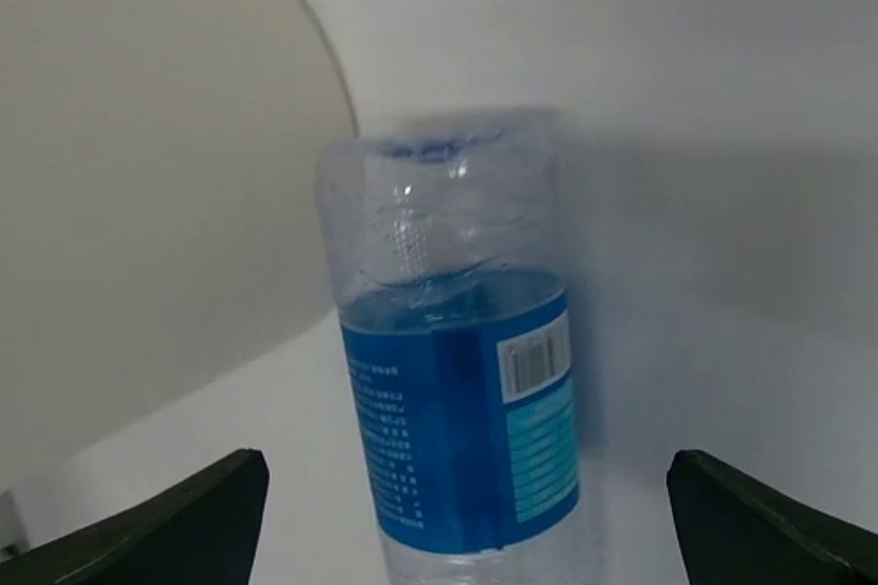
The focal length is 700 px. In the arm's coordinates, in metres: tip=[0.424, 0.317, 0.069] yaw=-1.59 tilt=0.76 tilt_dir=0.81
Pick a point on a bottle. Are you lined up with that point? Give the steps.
Bottle: pixel (438, 217)
Where the gripper would land if lowered straight down: (563, 394)
Offset right in the picture: about -0.028 m
Offset up in the picture: about 0.045 m
Picture right, in the arm's axes = (cos(yaw), sin(yaw)) = (cos(-1.59), sin(-1.59)) = (-0.019, -1.000)
Picture up, in the arm's axes = (-sin(yaw), cos(yaw)) = (1.000, -0.019)
Move = offset right * picture right + offset up * picture up = -0.028 * (-0.019, -1.000) + 0.045 * (1.000, -0.019) = (0.046, 0.027) m
Goal = tip + move = (0.424, 0.317) + (0.046, 0.027) = (0.470, 0.344) m
Distance to move = sqrt(0.046^2 + 0.027^2) = 0.053 m
Lined up (within 0.02 m)? 0.053 >= 0.02, so no
